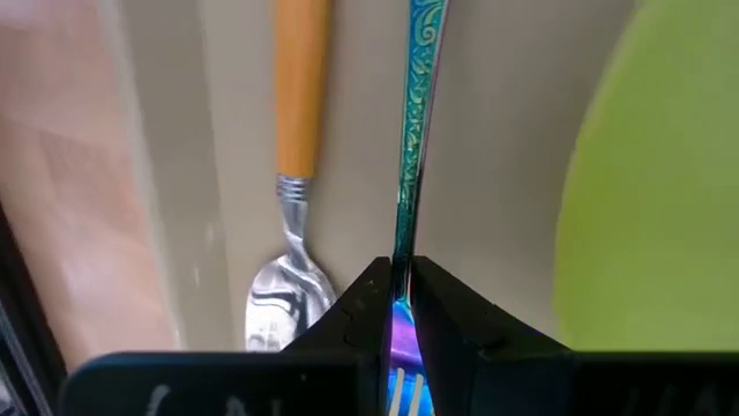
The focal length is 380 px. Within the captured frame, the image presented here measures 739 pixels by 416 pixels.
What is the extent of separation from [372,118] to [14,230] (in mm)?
273

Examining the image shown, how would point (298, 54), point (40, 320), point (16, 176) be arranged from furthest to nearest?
point (40, 320) → point (16, 176) → point (298, 54)

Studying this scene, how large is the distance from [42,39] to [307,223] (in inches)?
5.41

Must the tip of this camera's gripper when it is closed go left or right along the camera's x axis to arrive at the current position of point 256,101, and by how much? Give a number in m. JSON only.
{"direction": "left", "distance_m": 0.047}

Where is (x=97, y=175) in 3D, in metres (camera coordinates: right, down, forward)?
(-0.129, -0.017, 0.174)

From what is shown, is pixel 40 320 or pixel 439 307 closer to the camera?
pixel 439 307

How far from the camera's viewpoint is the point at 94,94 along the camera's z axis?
152 mm

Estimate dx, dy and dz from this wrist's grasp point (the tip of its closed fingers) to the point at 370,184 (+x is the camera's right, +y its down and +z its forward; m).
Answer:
(-0.011, -0.028, 0.010)

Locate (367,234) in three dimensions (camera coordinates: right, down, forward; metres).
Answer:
(-0.002, 0.008, 0.127)

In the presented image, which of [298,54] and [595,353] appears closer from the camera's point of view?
[595,353]

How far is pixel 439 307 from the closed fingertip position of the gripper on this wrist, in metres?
0.031

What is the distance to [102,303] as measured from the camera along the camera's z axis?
226 millimetres

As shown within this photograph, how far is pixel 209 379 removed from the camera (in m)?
0.035

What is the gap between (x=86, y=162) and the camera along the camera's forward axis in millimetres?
174

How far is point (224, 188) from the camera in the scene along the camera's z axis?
140mm

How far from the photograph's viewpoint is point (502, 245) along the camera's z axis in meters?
0.108

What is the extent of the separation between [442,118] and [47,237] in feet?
0.826

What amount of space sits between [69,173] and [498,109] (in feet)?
0.670

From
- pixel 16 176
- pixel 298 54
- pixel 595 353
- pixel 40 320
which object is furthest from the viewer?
pixel 40 320

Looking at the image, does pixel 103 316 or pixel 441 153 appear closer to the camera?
pixel 441 153

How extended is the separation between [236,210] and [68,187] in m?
0.116

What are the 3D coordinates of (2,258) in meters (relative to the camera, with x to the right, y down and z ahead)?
(-0.246, 0.031, 0.247)

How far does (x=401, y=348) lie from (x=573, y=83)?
0.094m

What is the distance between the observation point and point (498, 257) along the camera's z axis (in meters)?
0.110

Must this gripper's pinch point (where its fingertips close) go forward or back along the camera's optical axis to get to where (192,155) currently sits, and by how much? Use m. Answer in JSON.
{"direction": "forward", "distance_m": 0.023}

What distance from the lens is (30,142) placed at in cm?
18.9

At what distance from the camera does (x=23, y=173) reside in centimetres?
20.4
